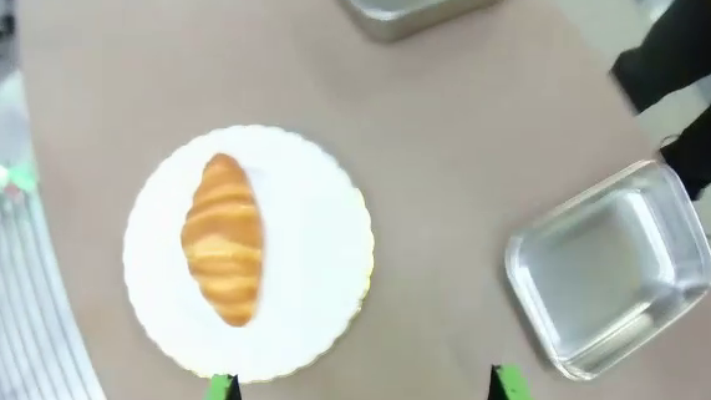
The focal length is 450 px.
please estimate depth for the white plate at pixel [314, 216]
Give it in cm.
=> 38 cm
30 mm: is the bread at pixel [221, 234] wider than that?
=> Yep
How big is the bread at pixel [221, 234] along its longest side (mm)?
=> 139 mm
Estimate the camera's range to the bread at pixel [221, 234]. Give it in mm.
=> 344 mm
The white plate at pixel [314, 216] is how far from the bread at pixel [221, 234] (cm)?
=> 8 cm
